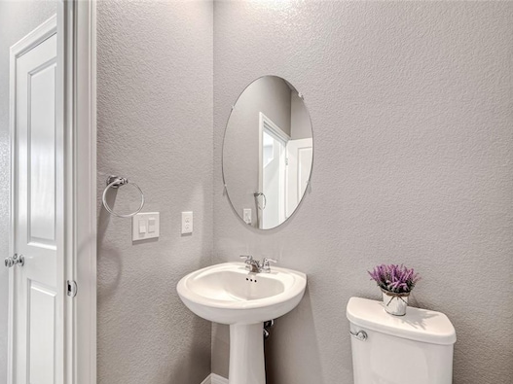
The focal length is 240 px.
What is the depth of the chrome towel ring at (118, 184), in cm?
102.1
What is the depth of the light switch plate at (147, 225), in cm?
117.1
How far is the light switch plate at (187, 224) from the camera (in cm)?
139.9
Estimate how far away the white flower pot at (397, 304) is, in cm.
97.1
